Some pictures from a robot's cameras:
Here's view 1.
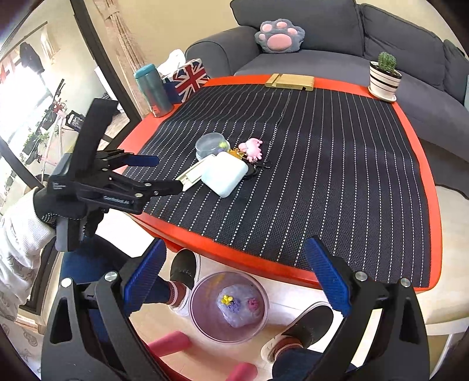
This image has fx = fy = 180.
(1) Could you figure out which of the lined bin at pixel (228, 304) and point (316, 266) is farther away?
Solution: lined bin at pixel (228, 304)
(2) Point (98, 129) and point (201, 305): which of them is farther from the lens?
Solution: point (201, 305)
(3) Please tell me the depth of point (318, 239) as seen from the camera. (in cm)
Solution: 10.2
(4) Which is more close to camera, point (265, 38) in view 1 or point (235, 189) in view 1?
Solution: point (235, 189) in view 1
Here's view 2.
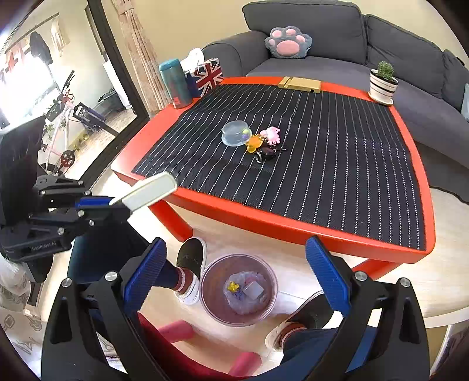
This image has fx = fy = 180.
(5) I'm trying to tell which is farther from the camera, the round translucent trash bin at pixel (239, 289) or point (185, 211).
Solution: point (185, 211)
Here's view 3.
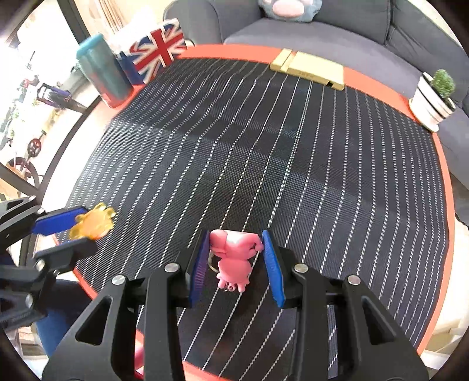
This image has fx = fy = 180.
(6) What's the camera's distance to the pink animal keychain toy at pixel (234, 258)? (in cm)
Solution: 11.4
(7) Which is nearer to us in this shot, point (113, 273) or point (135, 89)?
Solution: point (113, 273)
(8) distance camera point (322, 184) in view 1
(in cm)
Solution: 22.2
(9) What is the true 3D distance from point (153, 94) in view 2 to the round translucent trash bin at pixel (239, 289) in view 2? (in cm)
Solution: 156.2
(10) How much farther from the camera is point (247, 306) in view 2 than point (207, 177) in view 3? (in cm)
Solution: 33.4
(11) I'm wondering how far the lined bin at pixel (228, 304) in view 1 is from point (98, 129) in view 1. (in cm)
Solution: 59.5
